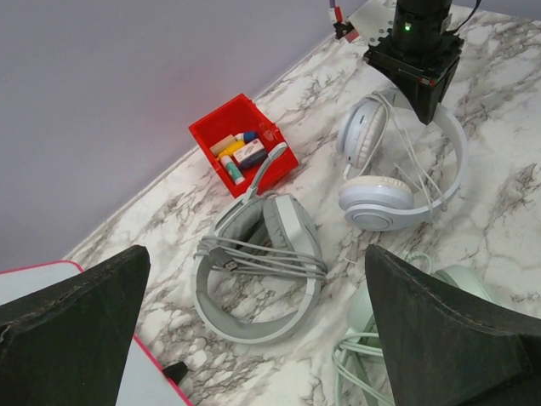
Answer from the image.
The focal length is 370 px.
- which of pixel x=514, y=26 and pixel x=426, y=301 does the camera see from farther away
- pixel x=514, y=26
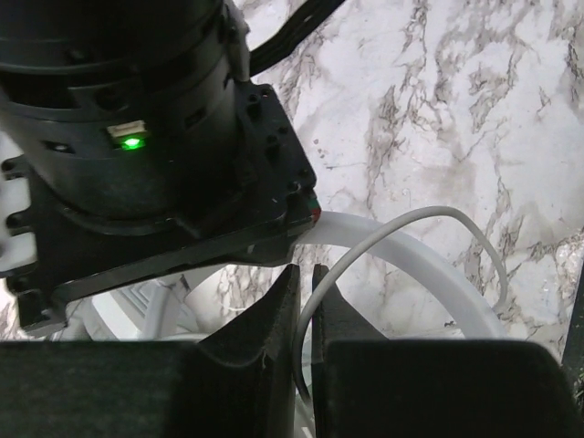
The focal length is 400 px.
- which of pixel x=430, y=261 and pixel x=510, y=218 does the camera see from farther away
- pixel x=510, y=218
